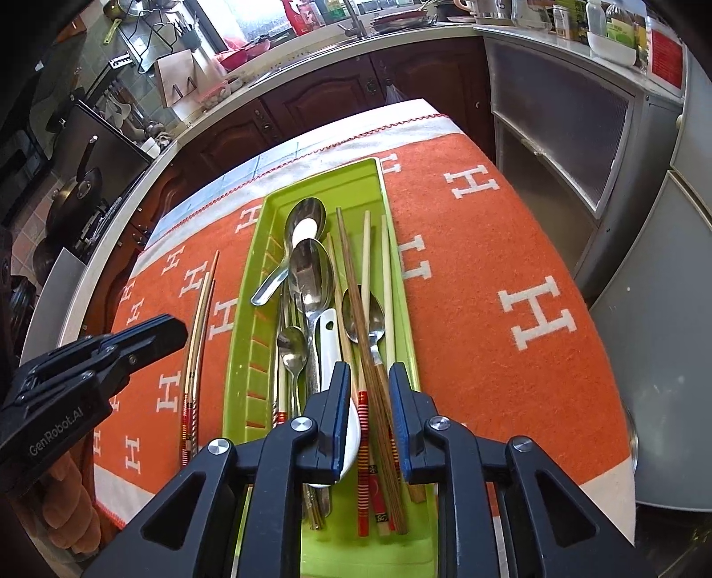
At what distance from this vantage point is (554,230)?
648 millimetres

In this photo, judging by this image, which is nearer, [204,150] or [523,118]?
[523,118]

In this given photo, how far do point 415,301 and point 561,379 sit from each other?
0.114 metres

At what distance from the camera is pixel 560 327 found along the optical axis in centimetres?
14.7

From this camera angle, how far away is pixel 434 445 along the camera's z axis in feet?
0.243

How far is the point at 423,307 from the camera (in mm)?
187

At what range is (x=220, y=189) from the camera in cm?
43.2

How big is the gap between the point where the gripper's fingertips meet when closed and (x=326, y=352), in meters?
0.060

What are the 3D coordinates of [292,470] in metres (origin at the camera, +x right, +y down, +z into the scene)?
(-0.020, 0.043, 0.060)

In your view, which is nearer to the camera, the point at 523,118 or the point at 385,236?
the point at 385,236

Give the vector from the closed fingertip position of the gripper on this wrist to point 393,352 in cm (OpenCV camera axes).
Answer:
(1.5, -0.7, 4.2)

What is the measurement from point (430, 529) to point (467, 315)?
13.7 centimetres

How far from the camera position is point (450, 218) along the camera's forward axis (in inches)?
8.65

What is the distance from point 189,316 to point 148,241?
40.7 cm

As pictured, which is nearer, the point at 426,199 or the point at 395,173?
the point at 426,199

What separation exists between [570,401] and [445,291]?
115 mm

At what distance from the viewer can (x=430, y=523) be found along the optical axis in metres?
0.111

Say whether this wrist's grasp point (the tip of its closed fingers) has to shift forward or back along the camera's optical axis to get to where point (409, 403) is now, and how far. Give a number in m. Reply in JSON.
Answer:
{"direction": "back", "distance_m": 0.037}

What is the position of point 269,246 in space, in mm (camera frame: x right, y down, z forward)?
(-88, -53, 229)

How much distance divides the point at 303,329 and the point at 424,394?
0.123 m

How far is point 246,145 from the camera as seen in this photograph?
2.513 ft

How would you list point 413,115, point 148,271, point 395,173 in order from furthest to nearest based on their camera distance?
point 148,271 > point 413,115 > point 395,173

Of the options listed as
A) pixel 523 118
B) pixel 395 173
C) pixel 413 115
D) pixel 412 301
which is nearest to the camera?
pixel 412 301

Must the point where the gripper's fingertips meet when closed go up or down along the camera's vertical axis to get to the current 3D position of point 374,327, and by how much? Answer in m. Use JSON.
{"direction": "up", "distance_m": 0.022}

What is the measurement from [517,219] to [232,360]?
24.3cm

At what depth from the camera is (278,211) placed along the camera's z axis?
0.255 meters

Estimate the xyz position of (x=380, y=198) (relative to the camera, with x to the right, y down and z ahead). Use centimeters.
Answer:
(1.2, -10.5, 25.2)
